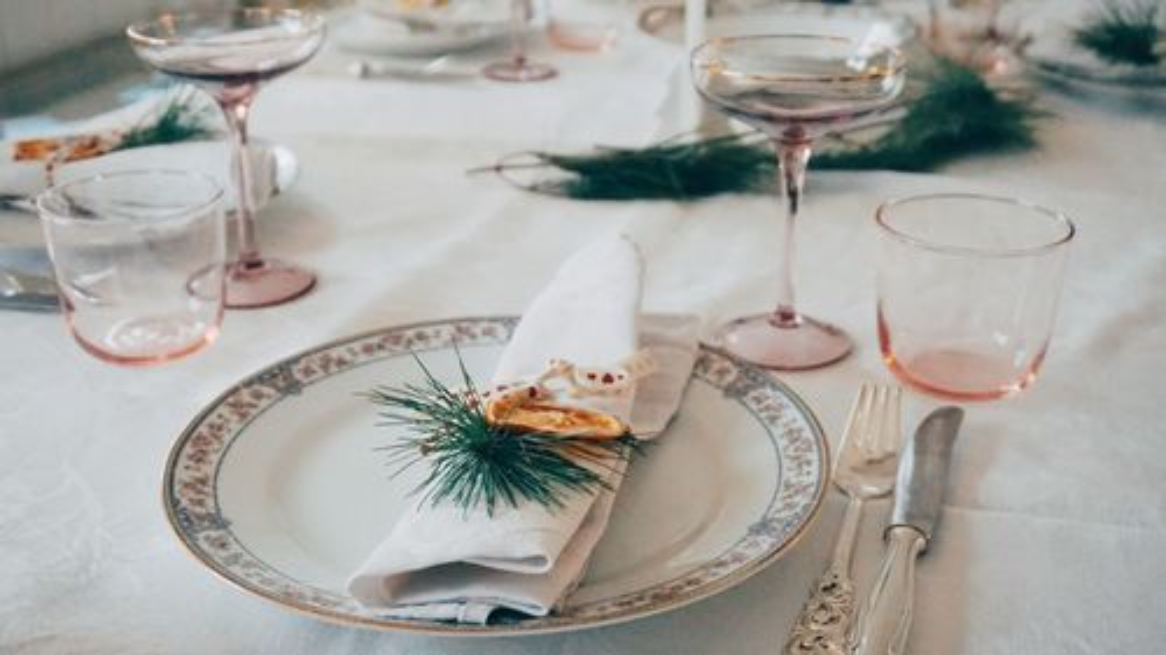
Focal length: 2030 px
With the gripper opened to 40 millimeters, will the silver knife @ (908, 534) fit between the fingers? yes
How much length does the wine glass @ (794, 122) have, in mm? 154 millimeters
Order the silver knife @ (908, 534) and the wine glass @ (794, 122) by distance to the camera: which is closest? the silver knife
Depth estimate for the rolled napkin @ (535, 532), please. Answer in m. 0.715 meters
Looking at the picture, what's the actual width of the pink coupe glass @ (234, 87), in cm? 8.8 centimeters
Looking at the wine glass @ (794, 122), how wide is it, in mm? 88 millimeters
